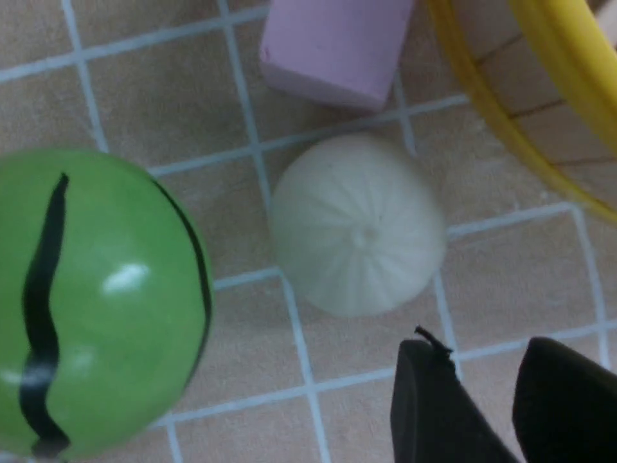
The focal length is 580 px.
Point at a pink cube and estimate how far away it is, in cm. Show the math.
Location: (333, 39)
Edges: (262, 38), (400, 56)
Apparent size = sqrt((400 - 262)^2 + (56 - 38)^2) = 139 px
Actual size: about 3.6 cm
Depth = focal length * actual size / apparent size = 580 * 3.6 / 139 = 15.0 cm
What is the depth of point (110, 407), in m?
0.132
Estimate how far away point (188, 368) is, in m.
0.144
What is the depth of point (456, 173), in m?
0.187
